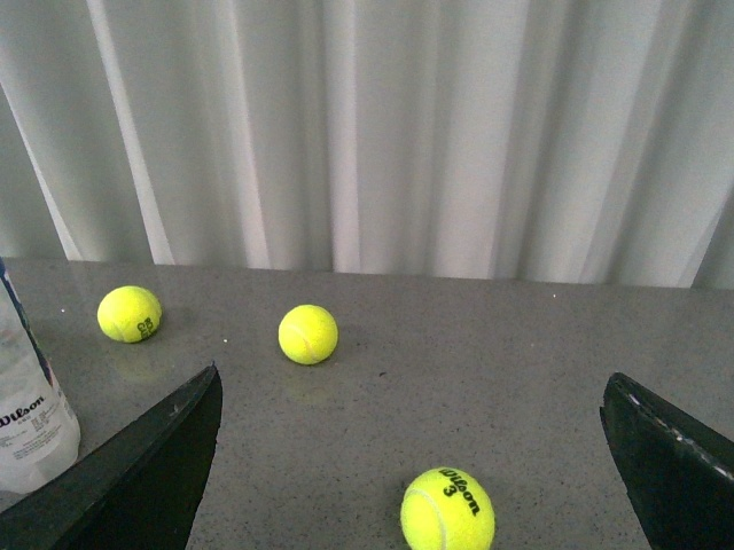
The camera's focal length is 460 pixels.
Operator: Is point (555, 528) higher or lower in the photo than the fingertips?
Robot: Lower.
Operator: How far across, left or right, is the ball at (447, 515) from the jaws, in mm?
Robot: Right by 46 millimeters.
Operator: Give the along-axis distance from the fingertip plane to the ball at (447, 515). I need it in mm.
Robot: Roughly 110 millimeters.
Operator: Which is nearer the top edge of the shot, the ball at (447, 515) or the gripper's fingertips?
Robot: The gripper's fingertips.
